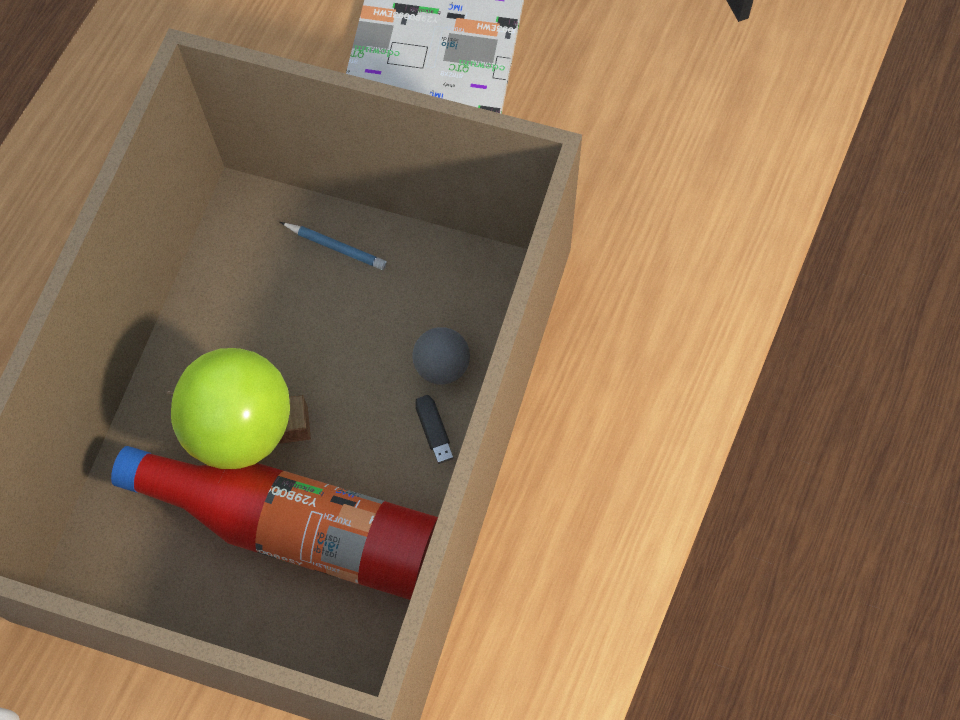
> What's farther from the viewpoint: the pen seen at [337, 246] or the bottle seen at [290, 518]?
In this photo, of the pen seen at [337, 246] and the bottle seen at [290, 518], the more distant one is the pen.
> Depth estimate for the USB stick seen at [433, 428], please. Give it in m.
The depth at the USB stick seen at [433, 428] is 0.973 metres.
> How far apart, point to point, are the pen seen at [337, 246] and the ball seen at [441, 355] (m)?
The distance from the pen seen at [337, 246] to the ball seen at [441, 355] is 0.140 metres.
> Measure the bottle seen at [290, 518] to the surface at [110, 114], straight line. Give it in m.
The estimated distance from the surface at [110, 114] to the bottle seen at [290, 518] is 0.410 metres.
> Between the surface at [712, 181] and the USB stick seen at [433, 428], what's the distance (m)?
Taking depth into account, the surface at [712, 181] and the USB stick seen at [433, 428] are 0.308 metres apart.
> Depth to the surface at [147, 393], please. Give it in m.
Seen from the camera, the surface at [147, 393] lies at a depth of 0.995 metres.
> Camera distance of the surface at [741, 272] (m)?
The distance between the lens and the surface at [741, 272] is 1.028 metres.
